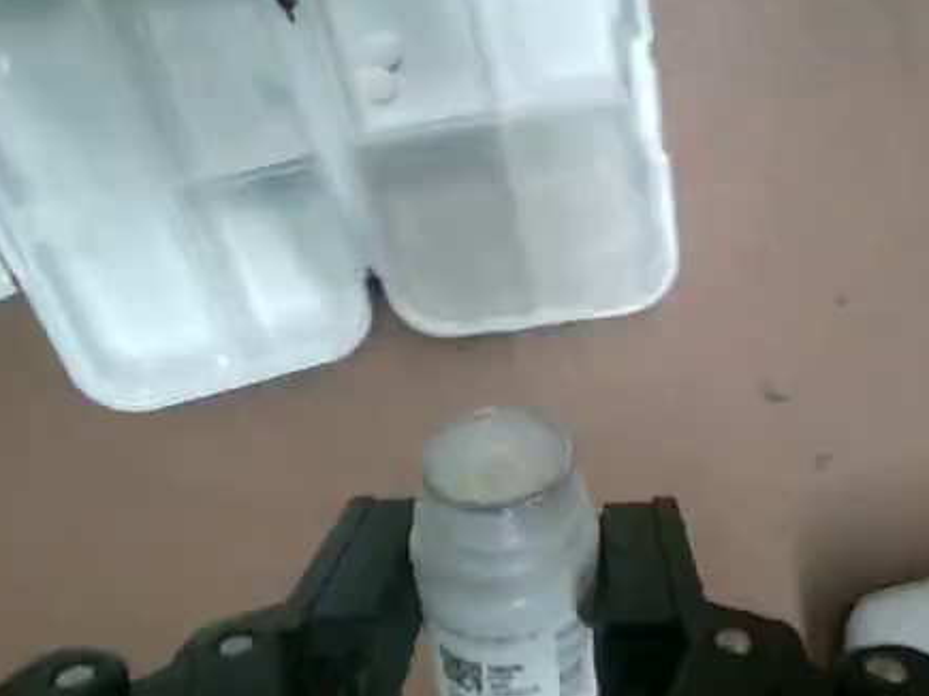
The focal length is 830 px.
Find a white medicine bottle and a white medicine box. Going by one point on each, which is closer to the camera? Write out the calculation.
White medicine bottle: at (505, 519), depth ≈ 11.5 cm
White medicine box: at (197, 163), depth ≈ 19.3 cm
Compare the depths: 11.5 < 19.3
Closer: white medicine bottle
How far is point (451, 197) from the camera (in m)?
0.201
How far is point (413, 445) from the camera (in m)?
0.255
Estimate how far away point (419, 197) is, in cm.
20.1
